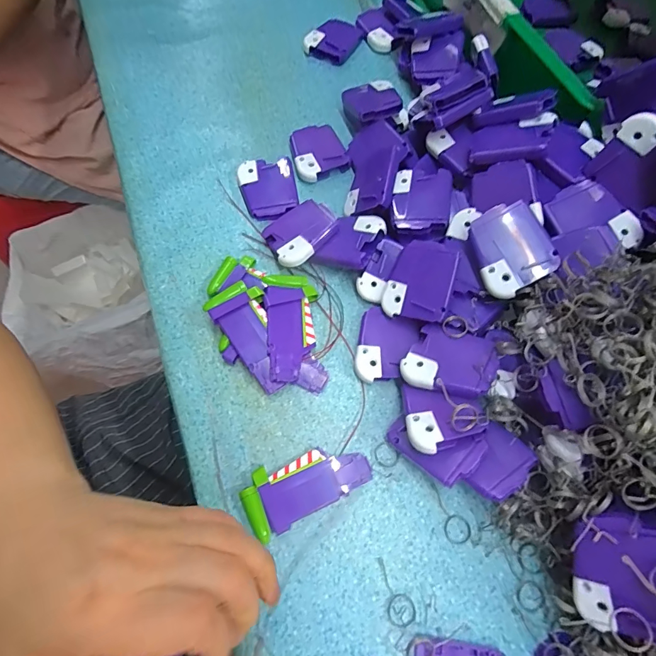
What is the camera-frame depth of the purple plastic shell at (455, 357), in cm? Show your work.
Opposite edges: (404, 356), (496, 378)
Physical size across the view ~ 6.8 cm
Apparent size = sqrt((496 - 404)**2 + (378 - 356)**2) = 95 px
Focal length ~ 400 px
Depth = focal length * physical size / apparent size = 400 * 6.8 / 95 = 28.6 cm
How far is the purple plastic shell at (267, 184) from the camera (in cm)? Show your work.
Opposite edges: (260, 159), (273, 219)
Physical size across the view ~ 5.7 cm
Apparent size = sqrt((273 - 260)**2 + (219 - 159)**2) = 61 px
Depth = focal length * physical size / apparent size = 400 * 5.7 / 61 = 37.4 cm
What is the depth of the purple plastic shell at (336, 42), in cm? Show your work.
Opposite edges: (307, 33), (355, 50)
Physical size across the view ~ 5.7 cm
Apparent size = sqrt((355 - 307)**2 + (50 - 33)**2) = 51 px
Depth = focal length * physical size / apparent size = 400 * 5.7 / 51 = 44.7 cm
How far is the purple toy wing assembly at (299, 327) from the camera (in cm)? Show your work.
Opposite edges: (290, 276), (300, 386)
Physical size across the view ~ 8.8 cm
Apparent size = sqrt((300 - 290)**2 + (386 - 276)**2) = 110 px
Depth = focal length * physical size / apparent size = 400 * 8.8 / 110 = 32.0 cm
